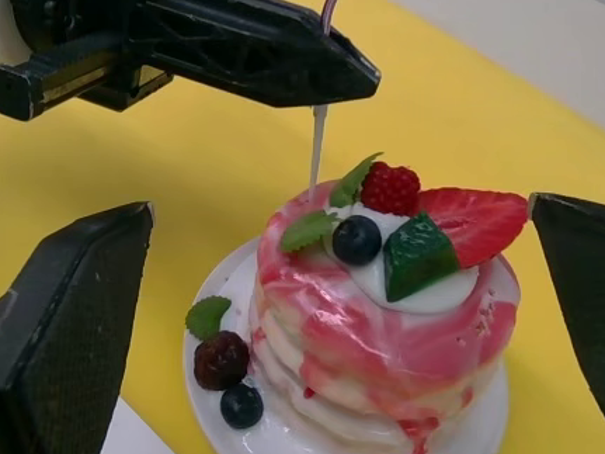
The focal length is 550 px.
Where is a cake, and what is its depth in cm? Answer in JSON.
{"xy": [386, 301], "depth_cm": 15.2}
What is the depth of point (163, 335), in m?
0.213
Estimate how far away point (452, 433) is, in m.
0.180
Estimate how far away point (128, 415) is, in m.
0.182
